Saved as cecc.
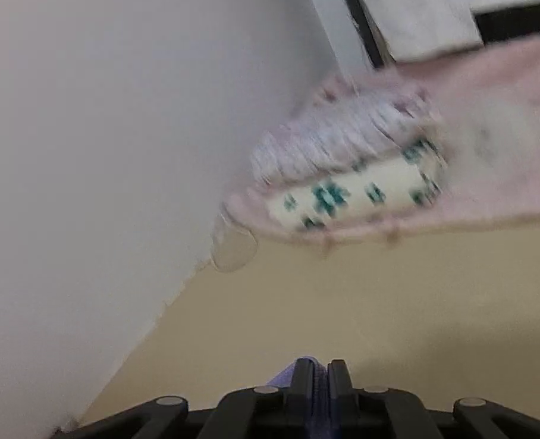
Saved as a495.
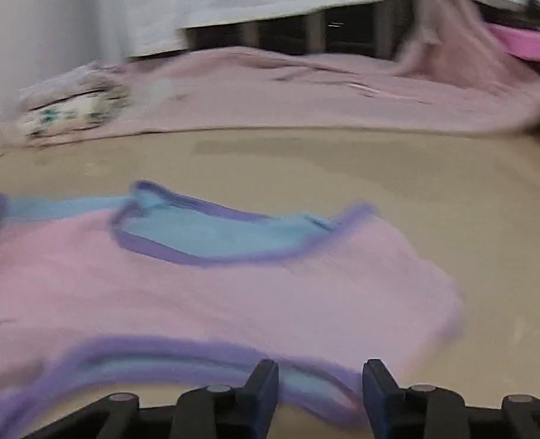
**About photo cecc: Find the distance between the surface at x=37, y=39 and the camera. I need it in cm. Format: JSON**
{"estimate_cm": 35.8}

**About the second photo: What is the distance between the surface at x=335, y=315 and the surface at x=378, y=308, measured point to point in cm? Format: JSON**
{"estimate_cm": 2.6}

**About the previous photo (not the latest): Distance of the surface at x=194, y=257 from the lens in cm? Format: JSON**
{"estimate_cm": 50.1}

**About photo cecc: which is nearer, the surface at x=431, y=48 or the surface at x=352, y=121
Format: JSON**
{"estimate": "surface at x=352, y=121"}

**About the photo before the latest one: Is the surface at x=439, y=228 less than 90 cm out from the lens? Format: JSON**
{"estimate": true}

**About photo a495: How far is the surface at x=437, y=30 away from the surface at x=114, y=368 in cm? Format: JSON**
{"estimate_cm": 71.7}

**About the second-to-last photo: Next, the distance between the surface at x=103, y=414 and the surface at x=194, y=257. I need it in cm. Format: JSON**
{"estimate_cm": 21.3}

